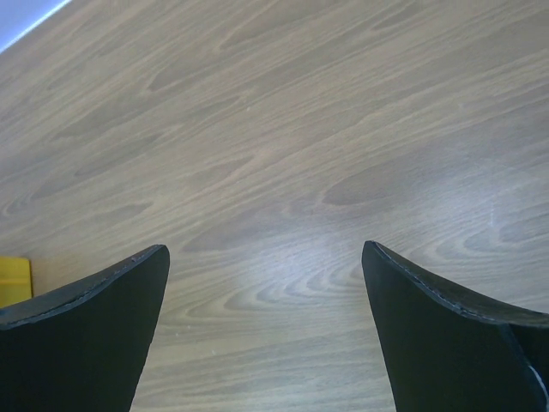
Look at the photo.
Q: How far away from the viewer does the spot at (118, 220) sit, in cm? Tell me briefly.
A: From the lens, the spot at (118, 220) is about 40.2 cm away.
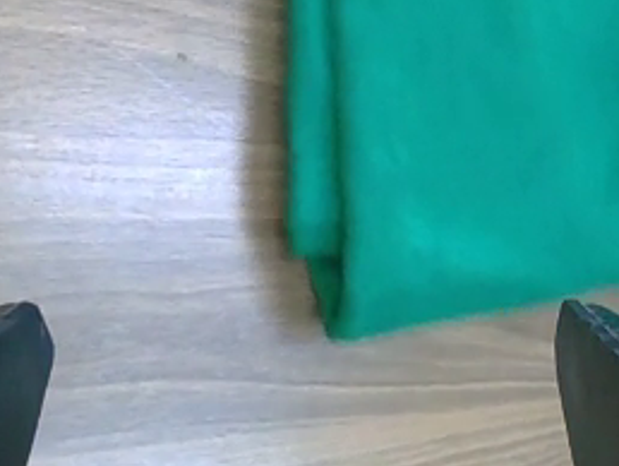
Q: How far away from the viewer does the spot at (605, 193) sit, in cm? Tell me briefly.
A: From the lens, the spot at (605, 193) is about 35.6 cm away.
